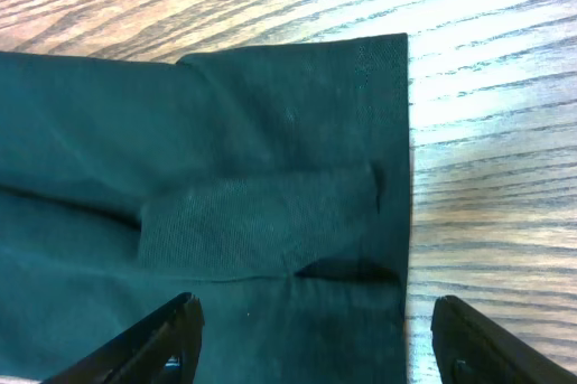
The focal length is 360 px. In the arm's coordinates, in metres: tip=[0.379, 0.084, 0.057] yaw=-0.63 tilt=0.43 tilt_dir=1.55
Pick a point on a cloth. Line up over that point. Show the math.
Cloth: pixel (198, 176)
Where the gripper would land: (353, 251)
Offset right in the image ≈ -0.072 m
Offset up in the image ≈ 0.031 m
Image right, in the arm's axes = (cos(yaw), sin(yaw)) = (cos(-0.63), sin(-0.63)) = (0.808, -0.589)
Image up, in the arm's axes = (-sin(yaw), cos(yaw)) = (0.589, 0.808)
Move = offset right × image right + offset up × image up = -0.072 × (0.808, -0.589) + 0.031 × (0.589, 0.808) = (-0.040, 0.067) m
Target = tip + move = (0.379, 0.084) + (-0.040, 0.067) = (0.339, 0.151) m
Length of the move = √((-0.040)² + 0.067²) = 0.078 m
Lined up before the move (within 0.02 m)? 0.078 ≥ 0.02, so no
